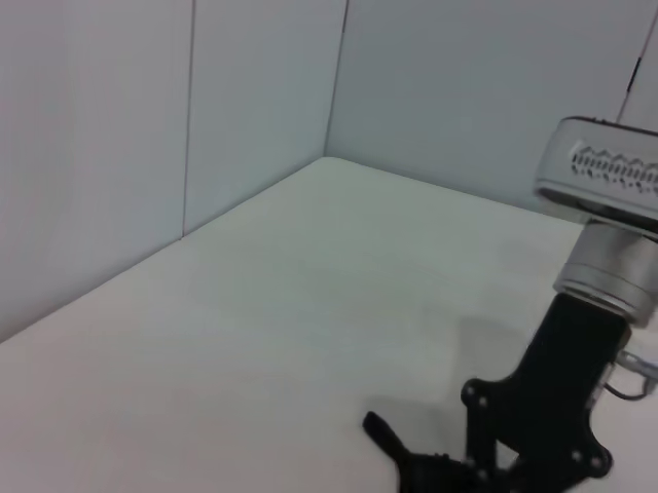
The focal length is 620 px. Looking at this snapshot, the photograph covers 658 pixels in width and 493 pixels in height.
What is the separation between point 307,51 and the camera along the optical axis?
813 mm

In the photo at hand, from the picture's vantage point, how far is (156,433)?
41.9cm

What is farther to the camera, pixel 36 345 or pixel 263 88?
pixel 263 88

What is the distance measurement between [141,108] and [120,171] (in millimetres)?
57

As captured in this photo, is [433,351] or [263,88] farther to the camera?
[263,88]

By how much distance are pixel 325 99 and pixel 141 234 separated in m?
0.42

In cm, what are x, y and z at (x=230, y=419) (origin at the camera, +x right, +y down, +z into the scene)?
(-6.4, 12.0, 44.1)

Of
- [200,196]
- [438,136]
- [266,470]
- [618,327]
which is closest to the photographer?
[618,327]

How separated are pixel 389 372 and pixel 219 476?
174mm

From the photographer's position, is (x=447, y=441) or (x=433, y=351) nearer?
(x=447, y=441)

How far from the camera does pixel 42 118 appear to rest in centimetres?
45.0

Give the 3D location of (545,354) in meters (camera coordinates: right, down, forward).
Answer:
(0.131, 0.062, 0.371)

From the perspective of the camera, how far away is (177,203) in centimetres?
64.5

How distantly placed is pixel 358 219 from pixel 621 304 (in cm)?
44.8

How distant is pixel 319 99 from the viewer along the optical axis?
898 millimetres

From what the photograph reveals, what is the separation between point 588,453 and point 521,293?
1.119 ft

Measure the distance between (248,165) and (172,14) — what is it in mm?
243

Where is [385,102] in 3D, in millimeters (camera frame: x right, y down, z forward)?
(92, -217, 922)

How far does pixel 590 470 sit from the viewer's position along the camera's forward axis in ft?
1.13

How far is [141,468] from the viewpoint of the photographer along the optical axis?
392 mm

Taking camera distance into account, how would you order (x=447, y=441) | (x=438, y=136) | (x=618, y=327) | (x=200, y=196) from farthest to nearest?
(x=438, y=136)
(x=200, y=196)
(x=447, y=441)
(x=618, y=327)

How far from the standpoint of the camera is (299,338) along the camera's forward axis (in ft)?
1.77

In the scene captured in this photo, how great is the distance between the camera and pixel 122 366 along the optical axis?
474 mm
